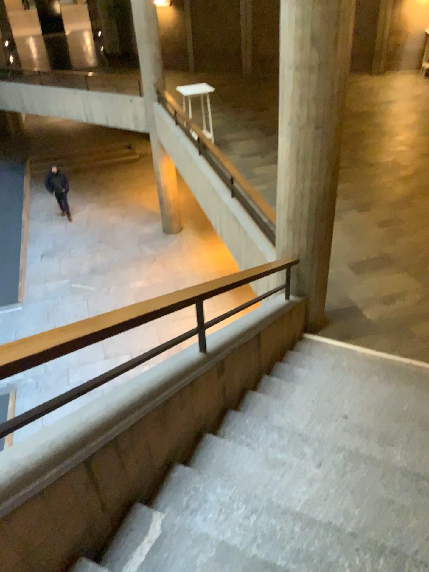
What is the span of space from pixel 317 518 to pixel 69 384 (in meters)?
1.27

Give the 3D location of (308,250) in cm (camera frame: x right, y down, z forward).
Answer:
(88, -27, 438)

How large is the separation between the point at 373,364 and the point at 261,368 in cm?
126

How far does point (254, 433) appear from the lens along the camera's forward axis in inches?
108

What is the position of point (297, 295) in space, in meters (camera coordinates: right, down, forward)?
(0.79, 0.14, 4.50)

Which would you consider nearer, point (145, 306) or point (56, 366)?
point (56, 366)

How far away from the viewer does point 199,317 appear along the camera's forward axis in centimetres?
262

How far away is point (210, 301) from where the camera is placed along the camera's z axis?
276 centimetres

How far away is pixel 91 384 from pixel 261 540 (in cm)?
95

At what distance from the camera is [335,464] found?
8.31 ft

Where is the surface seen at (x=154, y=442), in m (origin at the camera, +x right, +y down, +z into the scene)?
(-0.27, 0.73, 2.13)

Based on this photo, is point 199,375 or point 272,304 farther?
point 272,304

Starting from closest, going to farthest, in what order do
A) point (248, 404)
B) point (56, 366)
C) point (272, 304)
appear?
point (56, 366)
point (248, 404)
point (272, 304)

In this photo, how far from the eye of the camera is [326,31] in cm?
336

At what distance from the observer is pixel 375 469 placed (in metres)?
2.55

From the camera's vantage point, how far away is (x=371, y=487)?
239cm

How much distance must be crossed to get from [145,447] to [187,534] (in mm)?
384

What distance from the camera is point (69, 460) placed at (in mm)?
1590

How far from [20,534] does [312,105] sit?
3.39 metres

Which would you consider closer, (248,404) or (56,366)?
(56,366)

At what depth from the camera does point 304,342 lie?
184 inches

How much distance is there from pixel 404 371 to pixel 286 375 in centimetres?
116

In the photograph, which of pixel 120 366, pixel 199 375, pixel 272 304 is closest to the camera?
pixel 120 366
